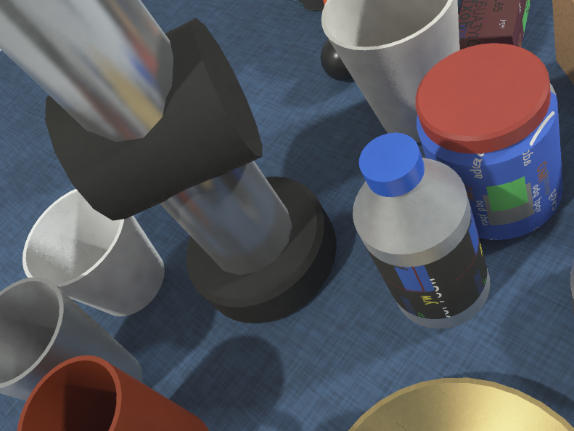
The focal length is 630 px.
Prompt: The cup at (82, 245) is how far from the camera? No need to be exact.
Response: roughly 51 centimeters

Prompt: What's the distance to the surface at (406, 429) from the camera position? No need to be exact.
Response: roughly 36 centimeters

Prompt: depth from camera for the bottle at (420, 232)
No need to be exact.
Response: roughly 32 centimeters

Prompt: I need to know which of the surface at (316, 243) and the surface at (183, 200) is farther from the camera.
Response: the surface at (316, 243)

Prompt: What is the depth value of the surface at (245, 328)? No need to be exact.
Response: roughly 45 centimeters

